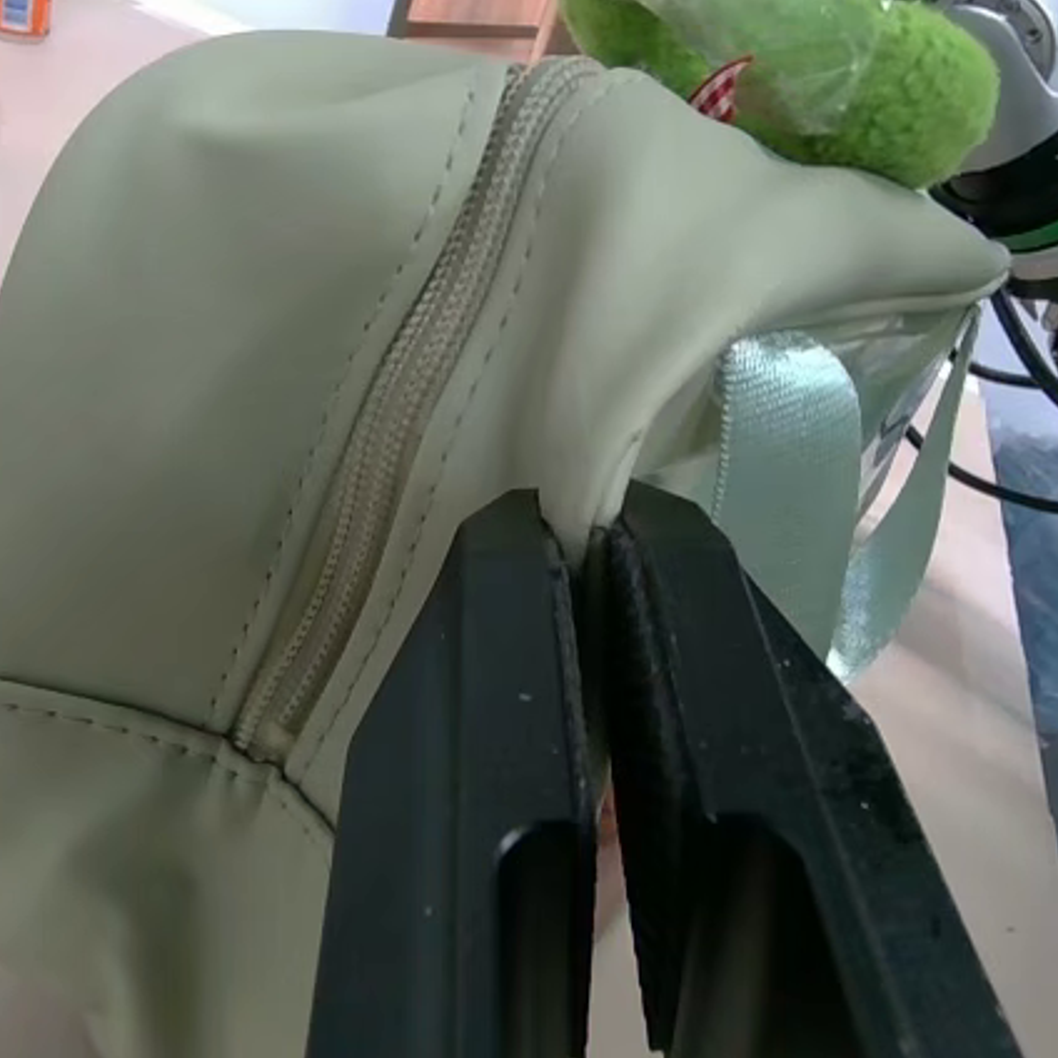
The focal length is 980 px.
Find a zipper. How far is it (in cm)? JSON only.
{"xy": [417, 365], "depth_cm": 10.8}
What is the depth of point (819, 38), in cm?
12.9
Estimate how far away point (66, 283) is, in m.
0.113
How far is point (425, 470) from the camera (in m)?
0.107
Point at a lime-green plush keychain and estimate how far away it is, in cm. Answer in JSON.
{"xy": [834, 71], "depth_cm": 12.9}
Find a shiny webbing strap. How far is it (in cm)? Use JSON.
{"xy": [784, 507], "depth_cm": 11.7}
